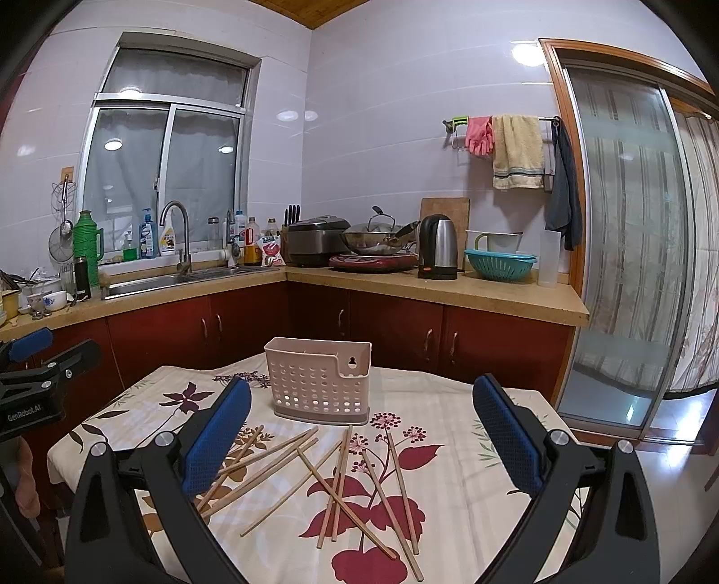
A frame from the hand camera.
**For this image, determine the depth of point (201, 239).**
149.0 centimetres

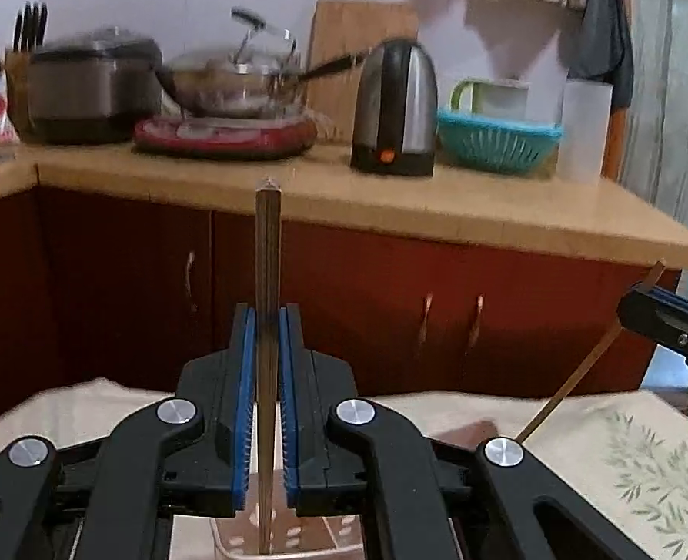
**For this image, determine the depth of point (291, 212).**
64.0 centimetres

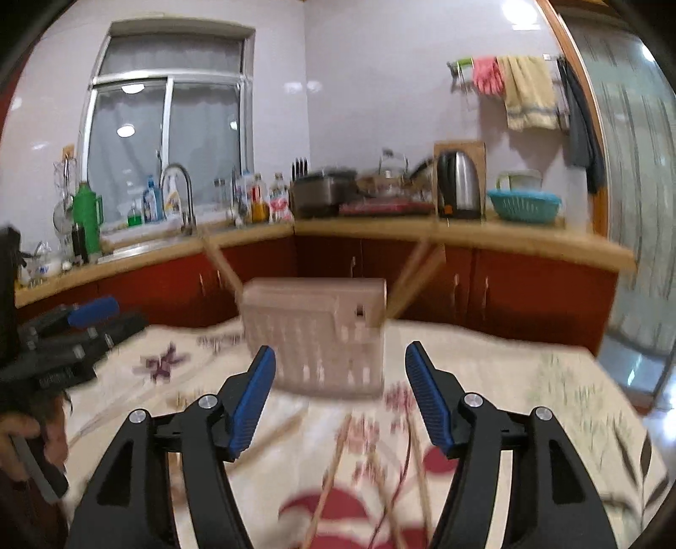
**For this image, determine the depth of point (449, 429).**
6.6 centimetres

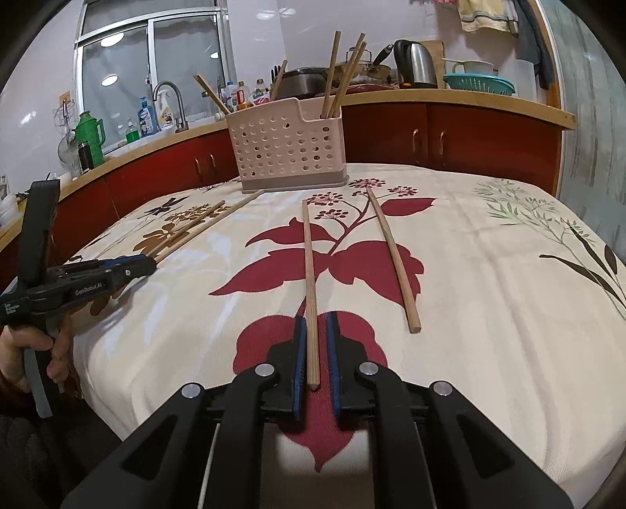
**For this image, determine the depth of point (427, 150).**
56.6 centimetres

